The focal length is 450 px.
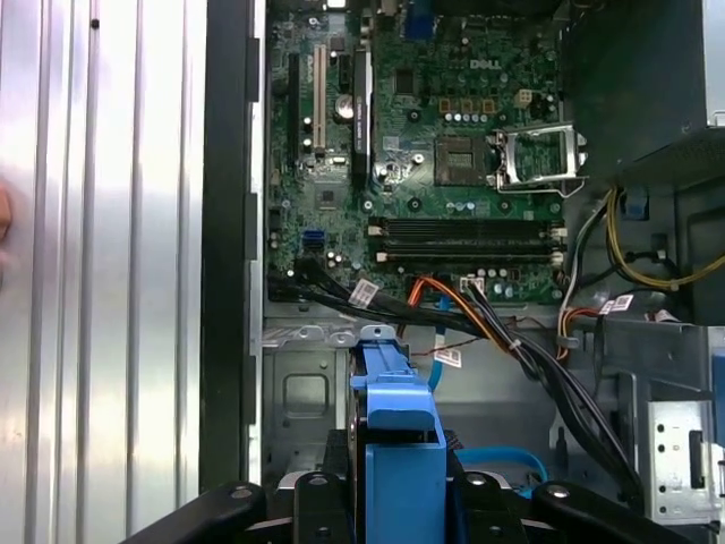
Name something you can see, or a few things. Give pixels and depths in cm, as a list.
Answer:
- bay floor [304,397]: 37.3 cm

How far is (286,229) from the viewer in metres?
0.363

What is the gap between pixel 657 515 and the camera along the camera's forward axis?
0.723ft

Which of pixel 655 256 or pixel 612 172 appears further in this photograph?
pixel 655 256

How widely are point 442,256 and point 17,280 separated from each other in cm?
35.2

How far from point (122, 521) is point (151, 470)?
46 millimetres

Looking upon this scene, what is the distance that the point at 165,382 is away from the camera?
1.216ft

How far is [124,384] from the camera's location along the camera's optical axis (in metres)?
0.369

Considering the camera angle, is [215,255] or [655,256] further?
[655,256]

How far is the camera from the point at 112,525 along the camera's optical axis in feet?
1.189

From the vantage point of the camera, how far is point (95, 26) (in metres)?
0.389

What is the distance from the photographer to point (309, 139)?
0.364 meters

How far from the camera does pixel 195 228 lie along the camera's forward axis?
0.379 m

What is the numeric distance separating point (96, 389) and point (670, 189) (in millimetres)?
502

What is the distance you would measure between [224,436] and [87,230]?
0.268 m

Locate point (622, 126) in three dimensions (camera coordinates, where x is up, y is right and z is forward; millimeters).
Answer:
(105, 181, 307)

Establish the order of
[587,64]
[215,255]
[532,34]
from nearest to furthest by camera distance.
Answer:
1. [215,255]
2. [587,64]
3. [532,34]

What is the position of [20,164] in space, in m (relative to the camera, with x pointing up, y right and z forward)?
(0.097, -0.288, 0.376)
